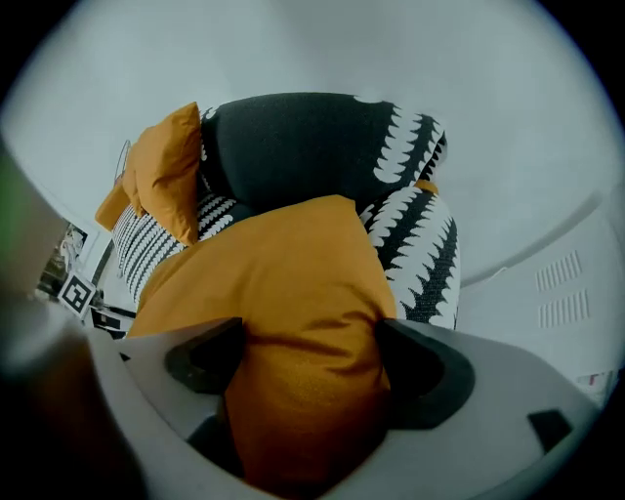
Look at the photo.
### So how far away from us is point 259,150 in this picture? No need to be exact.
approximately 269 mm

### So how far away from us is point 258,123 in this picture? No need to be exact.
approximately 234 mm

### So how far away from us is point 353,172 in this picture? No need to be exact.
approximately 228 mm

